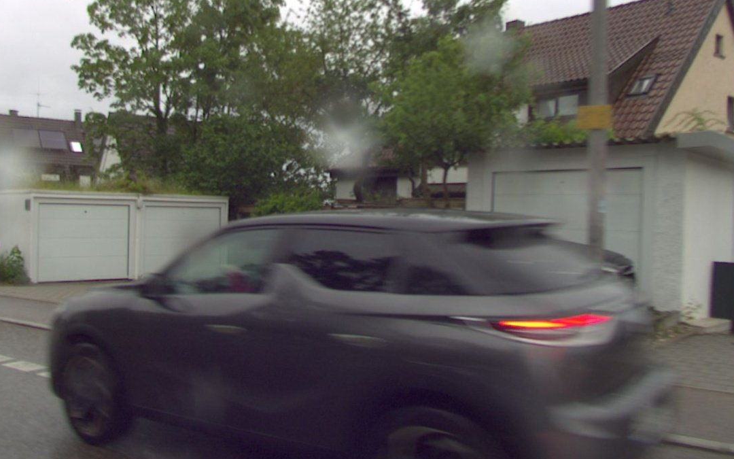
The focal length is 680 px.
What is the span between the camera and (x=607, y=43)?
20.8ft

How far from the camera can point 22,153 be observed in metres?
50.8

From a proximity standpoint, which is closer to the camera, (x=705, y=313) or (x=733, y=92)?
(x=705, y=313)

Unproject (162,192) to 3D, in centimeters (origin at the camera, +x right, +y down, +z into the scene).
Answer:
(-612, -107, 1958)

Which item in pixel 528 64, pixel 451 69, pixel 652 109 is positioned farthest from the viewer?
pixel 652 109

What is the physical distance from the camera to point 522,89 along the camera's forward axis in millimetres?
11398

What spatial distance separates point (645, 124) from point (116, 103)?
54.2ft

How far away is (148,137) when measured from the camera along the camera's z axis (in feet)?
81.9

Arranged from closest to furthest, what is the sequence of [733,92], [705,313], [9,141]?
1. [705,313]
2. [733,92]
3. [9,141]

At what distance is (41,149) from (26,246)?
1587 inches

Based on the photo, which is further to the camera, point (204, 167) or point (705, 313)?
point (204, 167)

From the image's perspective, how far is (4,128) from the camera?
169ft

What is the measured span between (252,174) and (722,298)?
1903cm

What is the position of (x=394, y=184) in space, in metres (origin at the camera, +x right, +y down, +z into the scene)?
(0.89, -1.57, 24.62)

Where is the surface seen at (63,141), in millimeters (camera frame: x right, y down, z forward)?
(-25488, -7209, 53872)

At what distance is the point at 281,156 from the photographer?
21.2m

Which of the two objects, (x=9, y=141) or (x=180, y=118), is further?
(x=9, y=141)

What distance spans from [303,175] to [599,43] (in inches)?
907

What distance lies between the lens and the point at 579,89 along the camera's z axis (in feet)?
20.9

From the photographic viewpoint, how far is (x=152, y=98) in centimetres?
2771

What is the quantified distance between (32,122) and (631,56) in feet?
157

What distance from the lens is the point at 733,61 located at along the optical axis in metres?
23.8

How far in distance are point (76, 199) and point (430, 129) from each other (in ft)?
34.5
